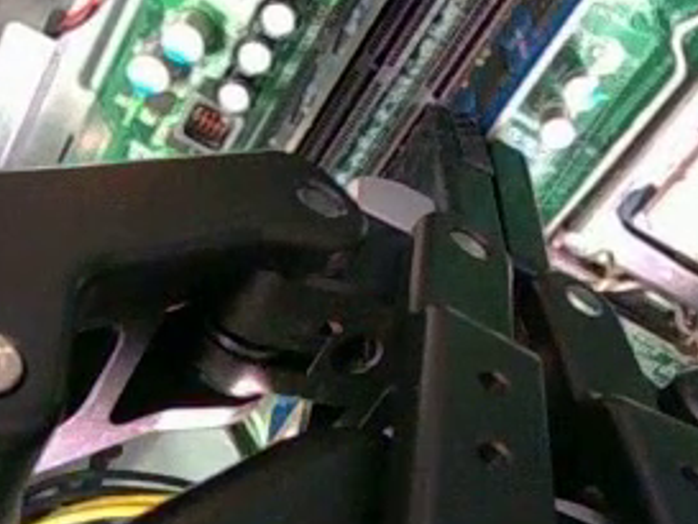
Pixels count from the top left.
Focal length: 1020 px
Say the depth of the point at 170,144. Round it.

21cm.

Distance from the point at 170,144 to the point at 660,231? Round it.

10cm.

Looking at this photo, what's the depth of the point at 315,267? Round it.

12cm.

